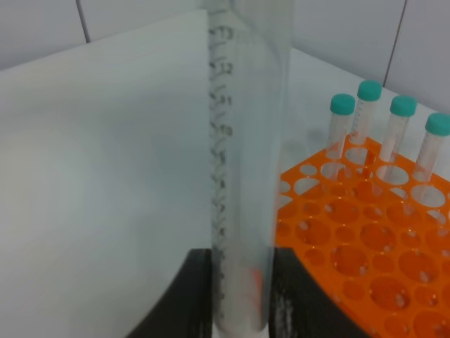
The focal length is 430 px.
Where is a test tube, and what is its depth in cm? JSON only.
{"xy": [369, 91], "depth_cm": 40.1}
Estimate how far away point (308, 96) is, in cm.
62.0
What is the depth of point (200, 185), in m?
0.48
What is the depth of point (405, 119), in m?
0.39
